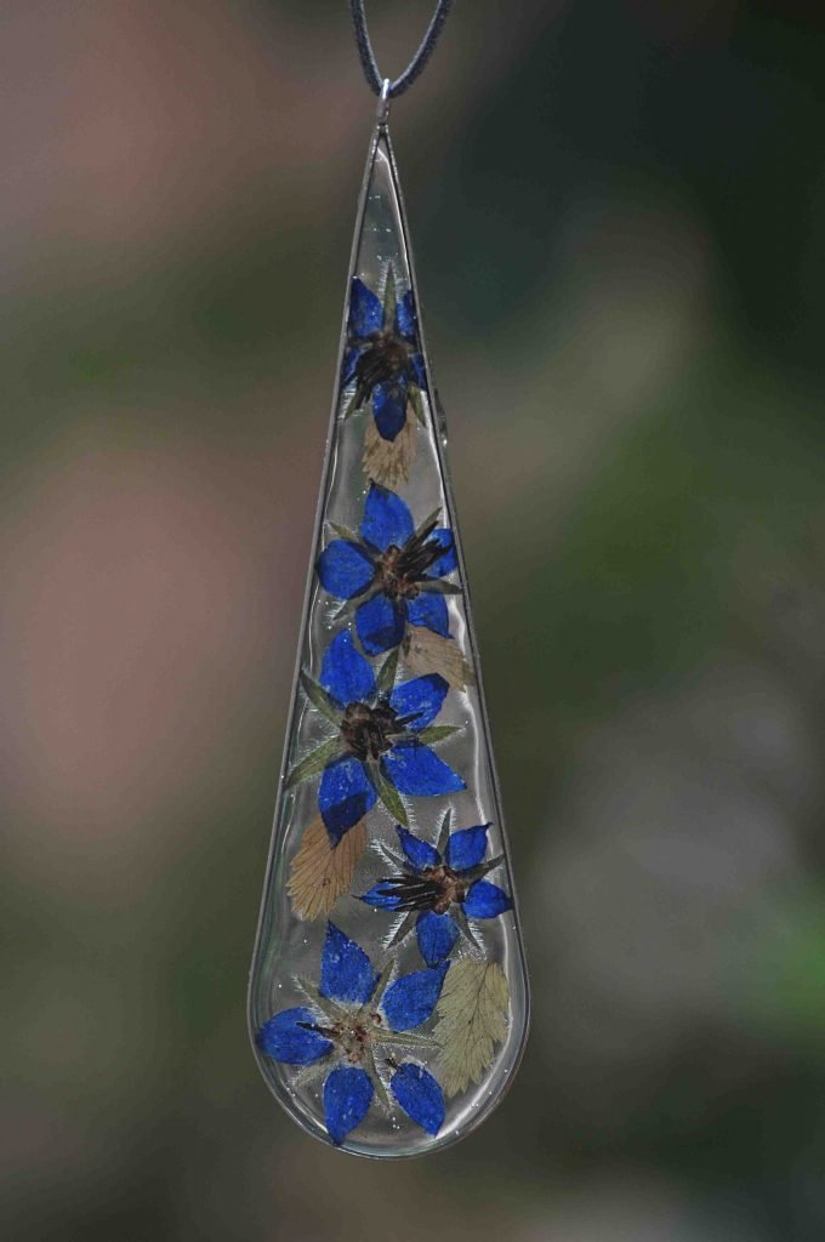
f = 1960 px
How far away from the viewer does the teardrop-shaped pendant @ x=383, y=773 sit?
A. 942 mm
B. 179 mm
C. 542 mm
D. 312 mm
B.
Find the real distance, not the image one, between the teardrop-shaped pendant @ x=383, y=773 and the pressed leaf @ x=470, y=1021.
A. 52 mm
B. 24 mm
B.
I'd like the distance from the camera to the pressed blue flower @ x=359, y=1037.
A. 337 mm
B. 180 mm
B.
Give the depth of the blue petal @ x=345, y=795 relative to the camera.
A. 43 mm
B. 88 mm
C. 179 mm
C.
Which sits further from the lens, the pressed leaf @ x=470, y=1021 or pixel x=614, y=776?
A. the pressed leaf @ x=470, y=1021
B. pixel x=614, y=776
B.
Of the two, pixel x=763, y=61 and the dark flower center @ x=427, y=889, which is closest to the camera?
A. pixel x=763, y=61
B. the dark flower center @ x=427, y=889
B.
